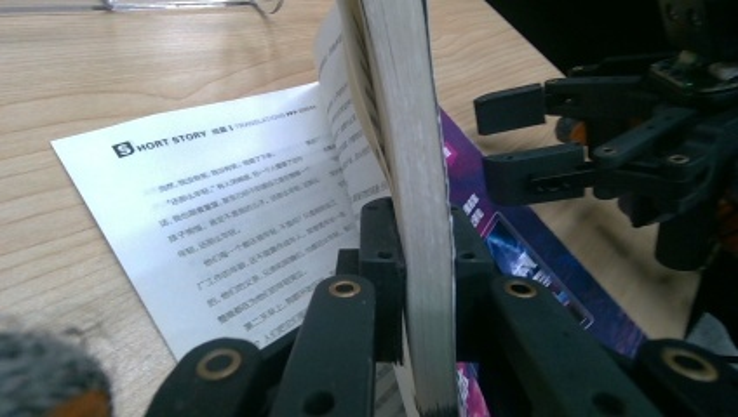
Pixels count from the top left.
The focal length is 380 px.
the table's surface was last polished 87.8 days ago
Prompt: Is point (469,70) located more distant from the camera compared to point (423,235)? Write 1 for yes and 0 for no.
Response: 1

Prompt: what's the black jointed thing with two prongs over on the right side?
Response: another robot gripper

Prompt: How much distance separates the camera from point (462,219), in metres?
Response: I'd estimate 0.093m.

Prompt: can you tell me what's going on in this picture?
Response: a black robot gripper is pinching part of an open paperback with chinese text on a light wood table, with a second gripper off to the right.

Prompt: Please tell me the depth of point (141,240) as seen from the camera. Measure in metres.
Response: About 0.129m.

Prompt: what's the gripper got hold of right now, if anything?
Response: it's gripping an open book or magazine between its black fingers.

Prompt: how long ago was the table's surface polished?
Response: 87.8 days ago

Prompt: Please determine whether the white printed page at (216,216) is closer to the camera than point (432,390). Write 1 for yes and 0 for no.
Response: 0

